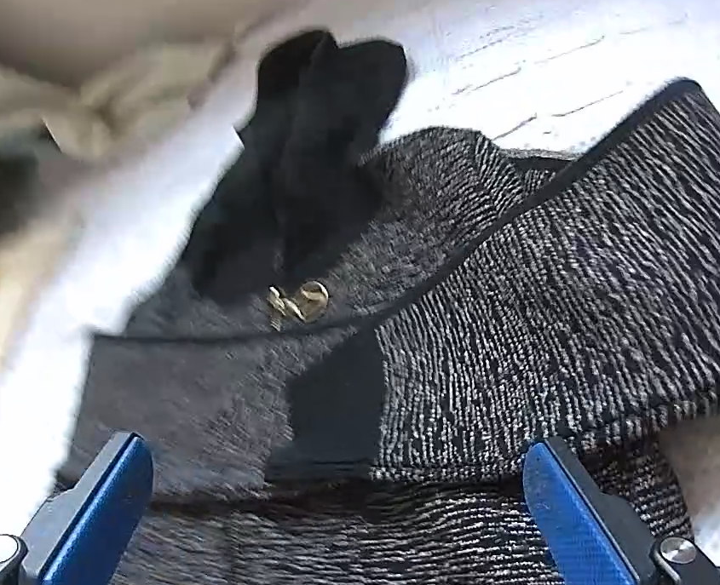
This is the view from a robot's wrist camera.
Which of the spot at (81, 431) or the spot at (80, 66) is the shorter distance from the camera? the spot at (81, 431)
how far away is the spot at (262, 83) from the camera in this shot around 58.5 centimetres
the spot at (559, 506) further than 15 centimetres from cam no
